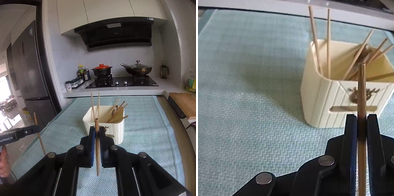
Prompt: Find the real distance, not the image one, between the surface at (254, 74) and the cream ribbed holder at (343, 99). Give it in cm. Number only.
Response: 24.0

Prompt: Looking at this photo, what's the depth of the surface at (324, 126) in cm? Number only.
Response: 39.3

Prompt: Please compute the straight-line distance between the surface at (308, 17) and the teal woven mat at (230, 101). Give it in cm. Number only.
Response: 50.1

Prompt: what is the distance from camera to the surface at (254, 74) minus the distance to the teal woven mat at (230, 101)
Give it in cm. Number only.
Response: 7.2

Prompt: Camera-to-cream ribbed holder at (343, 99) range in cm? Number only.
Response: 34.2

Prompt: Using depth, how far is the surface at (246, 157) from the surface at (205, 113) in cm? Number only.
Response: 12.8

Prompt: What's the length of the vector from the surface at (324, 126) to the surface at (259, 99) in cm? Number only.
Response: 14.8

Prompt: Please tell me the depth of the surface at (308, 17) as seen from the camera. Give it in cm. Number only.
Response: 75.3

